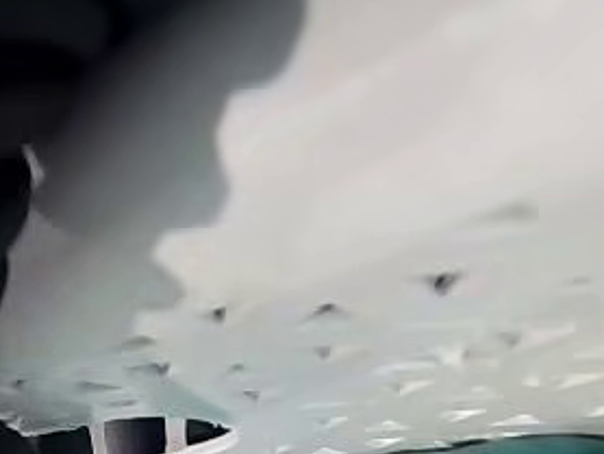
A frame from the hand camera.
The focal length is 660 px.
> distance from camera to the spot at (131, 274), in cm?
Around 7 centimeters
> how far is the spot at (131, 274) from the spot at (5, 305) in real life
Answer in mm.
Around 18 millimeters
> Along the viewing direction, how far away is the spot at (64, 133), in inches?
Around 2 inches
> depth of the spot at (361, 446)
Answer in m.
Around 0.13 meters
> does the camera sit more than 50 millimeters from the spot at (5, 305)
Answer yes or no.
Yes
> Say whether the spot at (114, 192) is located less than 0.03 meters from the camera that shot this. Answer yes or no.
No
